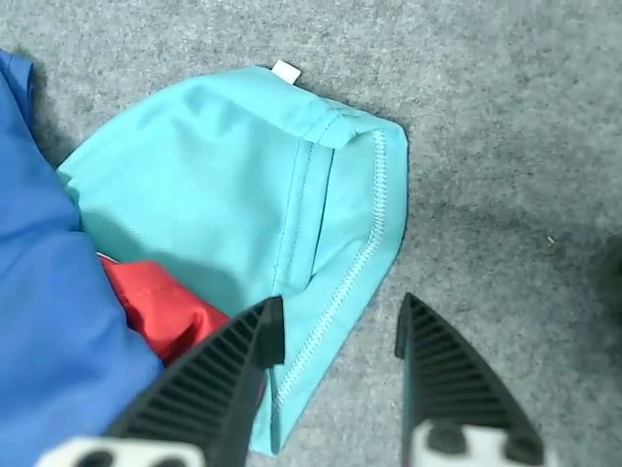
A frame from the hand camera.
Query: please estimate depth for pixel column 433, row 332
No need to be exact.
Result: 110 mm.
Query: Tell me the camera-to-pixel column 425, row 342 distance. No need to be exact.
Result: 107 mm.
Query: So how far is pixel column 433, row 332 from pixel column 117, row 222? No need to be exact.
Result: 155 mm.
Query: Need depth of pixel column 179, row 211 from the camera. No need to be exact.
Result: 202 mm.
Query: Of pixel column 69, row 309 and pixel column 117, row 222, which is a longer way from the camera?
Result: Pixel column 117, row 222.
